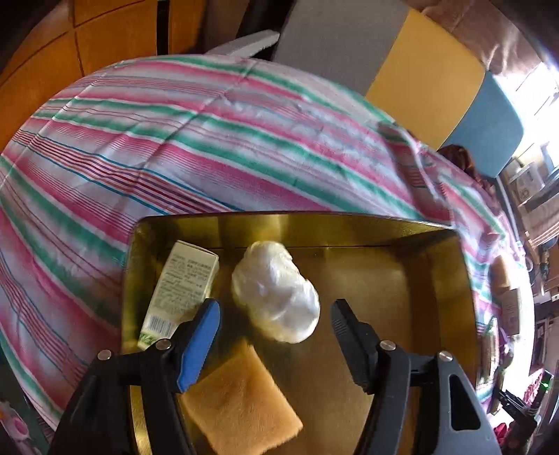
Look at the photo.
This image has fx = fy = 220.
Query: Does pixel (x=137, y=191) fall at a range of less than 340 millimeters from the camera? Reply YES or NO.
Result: YES.
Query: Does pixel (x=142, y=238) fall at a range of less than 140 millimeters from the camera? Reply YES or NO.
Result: YES.
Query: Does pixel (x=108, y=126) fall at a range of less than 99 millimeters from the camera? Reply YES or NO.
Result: NO.
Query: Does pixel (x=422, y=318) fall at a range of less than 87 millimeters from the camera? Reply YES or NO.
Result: NO.
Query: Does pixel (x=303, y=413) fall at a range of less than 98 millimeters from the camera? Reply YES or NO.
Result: NO.
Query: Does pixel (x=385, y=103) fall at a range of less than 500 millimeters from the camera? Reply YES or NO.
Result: NO.
